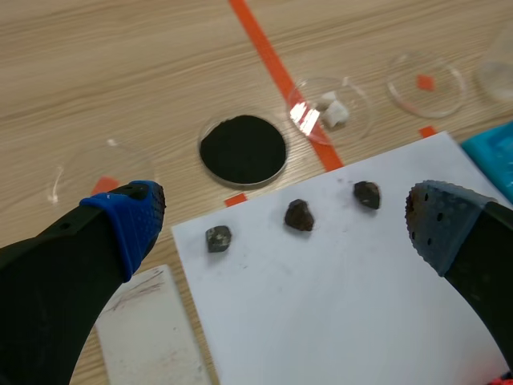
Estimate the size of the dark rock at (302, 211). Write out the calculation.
Physical span ≈ 2.5 cm
Edge pixels: (295, 229), (306, 202)
Apparent span = √((306 - 295)² + (229 - 202)²) = 29 px
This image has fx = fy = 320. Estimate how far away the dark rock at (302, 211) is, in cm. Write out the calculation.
Depth = focal length · physical span / apparent span = 320 · 2.5 / 29 = 27.6 cm
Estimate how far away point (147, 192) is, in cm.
10.3
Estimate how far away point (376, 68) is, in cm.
36.6
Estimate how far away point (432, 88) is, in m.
0.36
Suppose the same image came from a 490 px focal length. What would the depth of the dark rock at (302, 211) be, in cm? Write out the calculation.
Depth = focal length · physical span / apparent span = 490 · 2.5 / 29 = 42.2 cm
